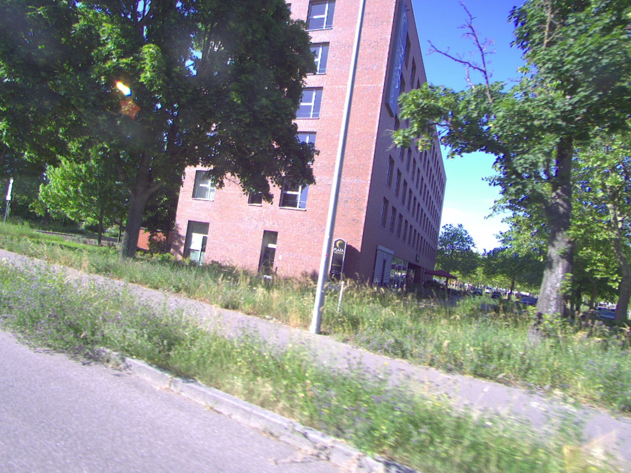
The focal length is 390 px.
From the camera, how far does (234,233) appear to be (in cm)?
2775

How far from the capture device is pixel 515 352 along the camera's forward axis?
6.46 meters

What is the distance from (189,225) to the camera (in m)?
29.5

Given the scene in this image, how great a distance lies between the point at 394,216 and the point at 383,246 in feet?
14.3

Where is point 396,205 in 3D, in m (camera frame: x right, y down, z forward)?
(6.81, -2.53, 33.16)

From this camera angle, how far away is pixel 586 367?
5912 millimetres

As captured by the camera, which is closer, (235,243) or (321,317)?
(321,317)

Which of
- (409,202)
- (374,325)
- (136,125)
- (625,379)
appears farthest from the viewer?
(409,202)

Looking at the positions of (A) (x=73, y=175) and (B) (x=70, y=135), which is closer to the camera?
(B) (x=70, y=135)

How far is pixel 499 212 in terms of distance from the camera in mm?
20766

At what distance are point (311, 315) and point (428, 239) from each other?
5472 cm

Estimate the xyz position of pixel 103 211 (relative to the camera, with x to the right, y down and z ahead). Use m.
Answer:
(-18.07, -2.06, 32.61)

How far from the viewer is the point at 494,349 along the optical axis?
659 centimetres

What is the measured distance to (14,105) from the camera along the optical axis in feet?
31.5

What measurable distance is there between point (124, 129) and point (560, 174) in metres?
9.36

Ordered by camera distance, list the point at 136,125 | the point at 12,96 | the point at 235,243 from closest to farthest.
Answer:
the point at 136,125 < the point at 12,96 < the point at 235,243

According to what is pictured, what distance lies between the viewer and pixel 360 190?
24.7 m

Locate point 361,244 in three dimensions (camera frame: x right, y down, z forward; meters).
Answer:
(2.85, 0.47, 24.29)

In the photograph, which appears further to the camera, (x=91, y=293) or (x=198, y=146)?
(x=198, y=146)

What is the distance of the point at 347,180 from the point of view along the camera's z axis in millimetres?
25093

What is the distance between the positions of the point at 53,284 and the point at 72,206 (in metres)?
29.5

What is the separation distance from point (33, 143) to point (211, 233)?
52.6 feet

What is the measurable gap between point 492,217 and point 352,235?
7947 millimetres
